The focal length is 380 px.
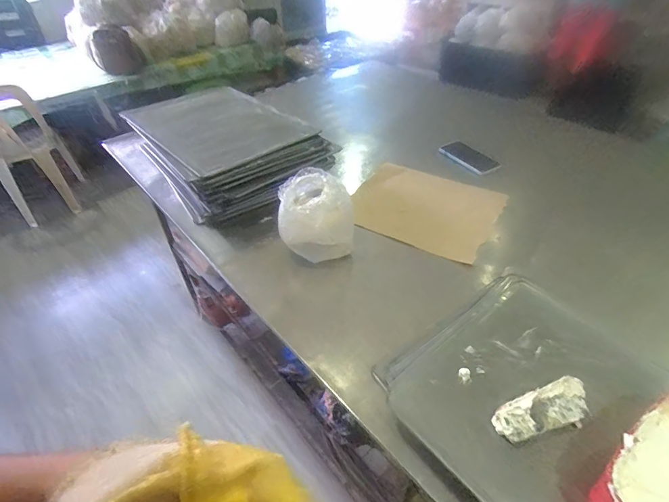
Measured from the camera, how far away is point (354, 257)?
76.4 cm

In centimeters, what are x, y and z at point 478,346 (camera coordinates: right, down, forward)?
(20.9, 13.8, 55.5)

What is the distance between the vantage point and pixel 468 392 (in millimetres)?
510

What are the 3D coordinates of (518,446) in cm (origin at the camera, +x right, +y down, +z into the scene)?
(22.6, 24.0, 46.9)

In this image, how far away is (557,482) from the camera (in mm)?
441

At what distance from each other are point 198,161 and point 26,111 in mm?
1947

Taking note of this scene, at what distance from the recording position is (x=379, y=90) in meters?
1.601

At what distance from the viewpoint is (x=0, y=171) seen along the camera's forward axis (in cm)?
214.4

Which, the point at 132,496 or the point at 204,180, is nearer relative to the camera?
the point at 132,496

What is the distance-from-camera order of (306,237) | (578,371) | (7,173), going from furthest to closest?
1. (7,173)
2. (306,237)
3. (578,371)

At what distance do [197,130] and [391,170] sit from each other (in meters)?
0.489

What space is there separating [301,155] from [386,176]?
0.720 feet

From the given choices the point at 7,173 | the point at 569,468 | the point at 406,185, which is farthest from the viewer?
the point at 7,173

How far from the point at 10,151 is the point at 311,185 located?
2.236 meters

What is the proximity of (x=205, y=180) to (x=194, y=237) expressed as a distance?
0.458 feet

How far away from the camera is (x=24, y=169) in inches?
87.97

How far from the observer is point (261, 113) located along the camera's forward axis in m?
1.065

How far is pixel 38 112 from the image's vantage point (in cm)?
213.2

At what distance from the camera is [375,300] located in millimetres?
696

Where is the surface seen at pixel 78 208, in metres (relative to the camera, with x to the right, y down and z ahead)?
(-1.630, -0.269, 2.433)

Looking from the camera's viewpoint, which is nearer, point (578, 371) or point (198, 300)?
point (578, 371)

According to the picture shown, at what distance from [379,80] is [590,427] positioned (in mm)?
1511

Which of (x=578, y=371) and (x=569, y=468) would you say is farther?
(x=578, y=371)
